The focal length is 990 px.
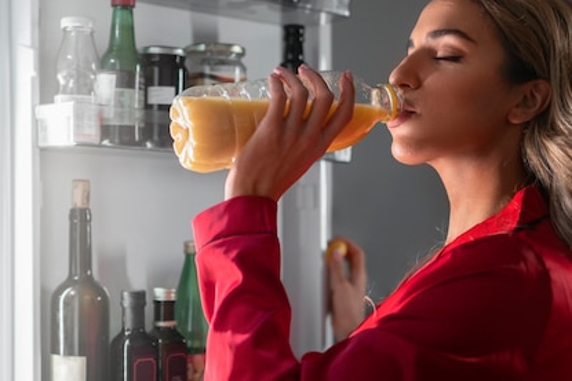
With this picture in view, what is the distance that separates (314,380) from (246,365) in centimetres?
6

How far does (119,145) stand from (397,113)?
55cm

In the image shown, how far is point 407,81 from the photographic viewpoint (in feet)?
3.48

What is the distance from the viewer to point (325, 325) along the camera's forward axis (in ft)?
6.45

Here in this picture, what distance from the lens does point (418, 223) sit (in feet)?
8.68

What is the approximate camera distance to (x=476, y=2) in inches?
42.2

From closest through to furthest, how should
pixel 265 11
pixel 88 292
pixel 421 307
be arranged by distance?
pixel 421 307 → pixel 88 292 → pixel 265 11

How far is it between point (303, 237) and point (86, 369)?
609 millimetres

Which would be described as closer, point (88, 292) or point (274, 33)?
point (88, 292)

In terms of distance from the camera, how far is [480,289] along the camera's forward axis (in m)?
0.85

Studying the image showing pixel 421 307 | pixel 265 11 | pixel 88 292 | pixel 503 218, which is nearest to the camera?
pixel 421 307

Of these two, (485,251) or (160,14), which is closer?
(485,251)

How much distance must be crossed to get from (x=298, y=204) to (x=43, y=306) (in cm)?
60

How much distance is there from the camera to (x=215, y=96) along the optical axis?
1.03m

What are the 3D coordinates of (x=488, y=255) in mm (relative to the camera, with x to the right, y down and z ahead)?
(179, 57, 883)

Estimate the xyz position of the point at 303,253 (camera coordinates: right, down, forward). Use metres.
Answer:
(0.03, 0.12, 1.91)

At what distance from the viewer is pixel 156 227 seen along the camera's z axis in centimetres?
169

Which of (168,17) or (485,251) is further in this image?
(168,17)

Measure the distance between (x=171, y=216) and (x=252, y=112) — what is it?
722 mm

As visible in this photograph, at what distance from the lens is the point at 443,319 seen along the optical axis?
83cm

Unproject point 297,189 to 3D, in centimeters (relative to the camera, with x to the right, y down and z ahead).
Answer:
(2, 0, 191)

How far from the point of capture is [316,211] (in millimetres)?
1923

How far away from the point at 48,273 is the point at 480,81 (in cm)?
77
